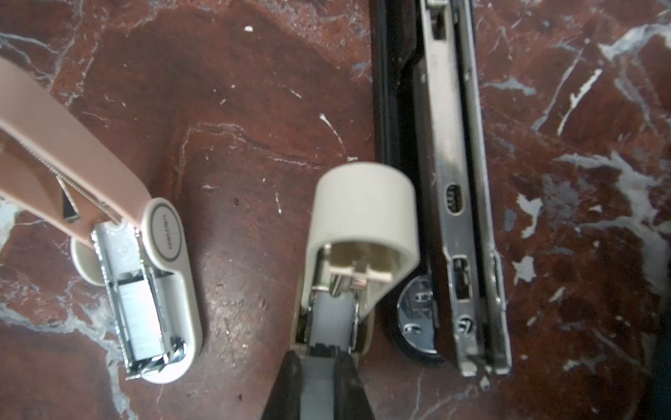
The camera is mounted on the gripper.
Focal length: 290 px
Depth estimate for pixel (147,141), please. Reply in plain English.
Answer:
Pixel (147,141) lies at roughly 11.8 cm from the camera.
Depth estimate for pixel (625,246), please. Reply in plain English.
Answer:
Pixel (625,246) lies at roughly 13.1 cm from the camera.
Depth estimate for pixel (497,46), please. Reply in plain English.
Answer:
Pixel (497,46) lies at roughly 12.8 cm from the camera.
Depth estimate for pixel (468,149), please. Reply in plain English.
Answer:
Pixel (468,149) lies at roughly 9.6 cm from the camera.
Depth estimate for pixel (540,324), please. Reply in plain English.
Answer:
Pixel (540,324) lies at roughly 12.9 cm from the camera.
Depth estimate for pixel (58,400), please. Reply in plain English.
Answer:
Pixel (58,400) lies at roughly 11.5 cm from the camera.
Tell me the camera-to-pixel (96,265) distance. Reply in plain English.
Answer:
The range from the camera to pixel (96,265) is 9.7 cm.
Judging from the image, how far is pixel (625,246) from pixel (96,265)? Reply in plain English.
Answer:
The distance of pixel (625,246) from pixel (96,265) is about 20.9 cm.
